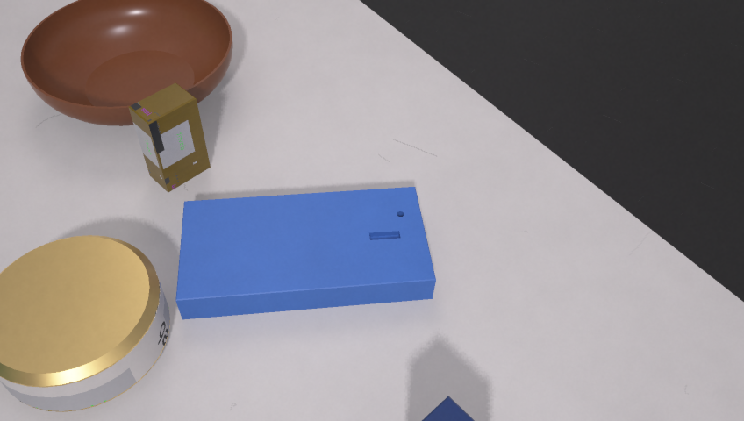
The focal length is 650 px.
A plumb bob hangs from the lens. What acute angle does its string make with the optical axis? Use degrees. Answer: 41 degrees
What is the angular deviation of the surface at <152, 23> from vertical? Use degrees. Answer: 50 degrees
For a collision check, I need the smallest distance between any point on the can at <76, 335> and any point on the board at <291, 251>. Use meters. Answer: 0.005 m
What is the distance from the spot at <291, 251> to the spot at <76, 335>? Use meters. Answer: 0.113 m
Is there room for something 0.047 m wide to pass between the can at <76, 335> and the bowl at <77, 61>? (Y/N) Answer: Y
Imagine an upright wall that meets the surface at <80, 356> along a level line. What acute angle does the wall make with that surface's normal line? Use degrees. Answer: 0 degrees
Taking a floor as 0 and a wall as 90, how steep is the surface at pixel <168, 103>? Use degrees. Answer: 0 degrees
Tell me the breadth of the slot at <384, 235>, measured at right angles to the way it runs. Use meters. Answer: 0.005 m
